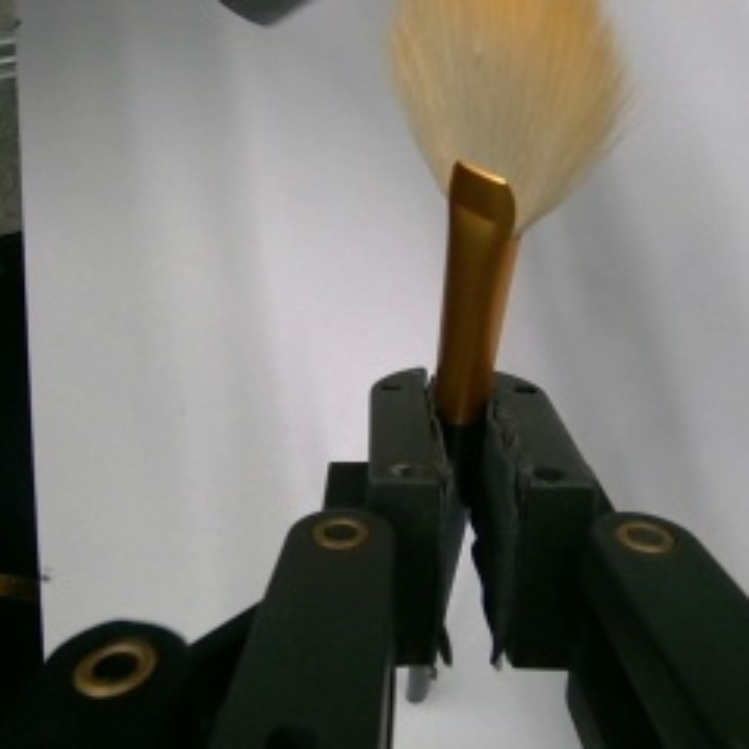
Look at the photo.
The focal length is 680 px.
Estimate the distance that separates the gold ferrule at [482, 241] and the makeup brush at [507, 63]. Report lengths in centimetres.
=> 2.1 cm
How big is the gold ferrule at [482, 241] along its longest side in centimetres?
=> 3.3 cm
